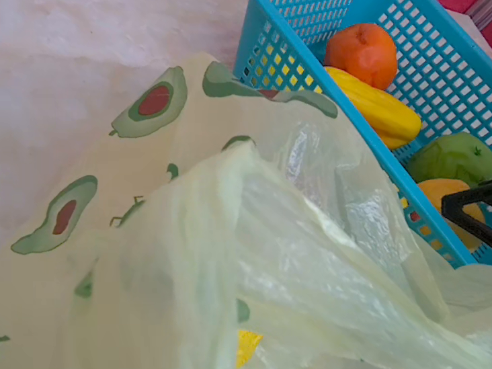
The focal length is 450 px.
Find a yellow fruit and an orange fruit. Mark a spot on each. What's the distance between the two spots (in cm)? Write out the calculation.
Yellow fruit: pixel (394, 121), depth ≈ 39.7 cm
Orange fruit: pixel (358, 51), depth ≈ 41.3 cm
Difference in the image plane ≈ 6.6 cm
Depth difference = 41.3 - 39.7 = 1.6 cm
Total distance = sqrt(difference in the image plane^2 + depth difference^2) = sqrt(6.6^2 + 1.6^2) = 6.8 cm
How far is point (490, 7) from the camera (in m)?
0.84
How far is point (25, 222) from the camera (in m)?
0.28
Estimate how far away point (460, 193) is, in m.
0.33
